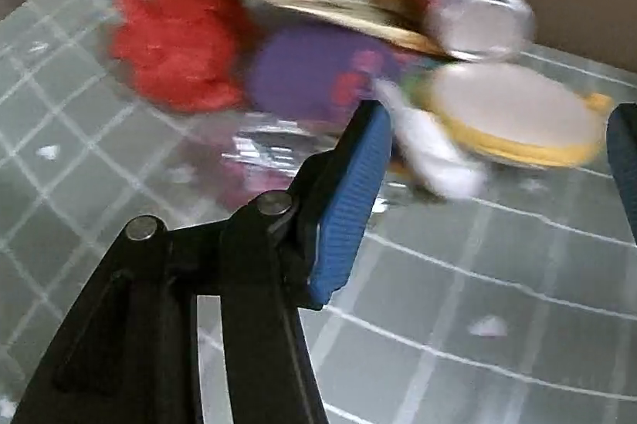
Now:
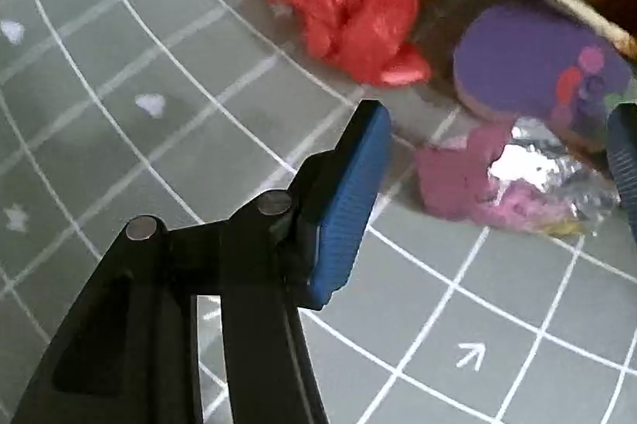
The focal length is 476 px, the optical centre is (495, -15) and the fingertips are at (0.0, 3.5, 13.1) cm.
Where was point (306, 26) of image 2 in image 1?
[134, 74]
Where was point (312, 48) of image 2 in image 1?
[142, 89]
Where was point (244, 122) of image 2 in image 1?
[109, 156]
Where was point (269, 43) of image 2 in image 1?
[129, 94]
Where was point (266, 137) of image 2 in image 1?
[124, 165]
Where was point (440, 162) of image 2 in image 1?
[227, 167]
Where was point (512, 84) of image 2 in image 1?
[298, 94]
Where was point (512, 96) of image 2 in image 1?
[299, 104]
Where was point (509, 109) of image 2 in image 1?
[299, 115]
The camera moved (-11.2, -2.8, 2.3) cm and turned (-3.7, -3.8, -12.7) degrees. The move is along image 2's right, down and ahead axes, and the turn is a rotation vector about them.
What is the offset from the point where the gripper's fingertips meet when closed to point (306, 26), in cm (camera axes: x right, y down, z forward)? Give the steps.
Same point in image 1: (134, 74)
Lens distortion: too large to triangulate
Estimated depth ≈ 21.0 cm
Right of the camera ≈ -8.9 cm
Down from the camera ≈ 1.9 cm
Offset = (right, down, depth) - fingertips = (-8.9, 1.9, 21.0) - (0.0, 3.5, 13.1) = (-8.9, -1.6, 7.9) cm
Between the fingers? no
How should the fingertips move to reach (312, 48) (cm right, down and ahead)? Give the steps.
Same point in image 1: (142, 89)
Lens distortion: too large to triangulate
Estimated depth ≈ 21.0 cm
Right of the camera ≈ -8.6 cm
Down from the camera ≈ 3.0 cm
Offset = (right, down, depth) - fingertips = (-8.6, 3.0, 21.0) - (0.0, 3.5, 13.1) = (-8.6, -0.5, 7.9) cm
Between the fingers? no
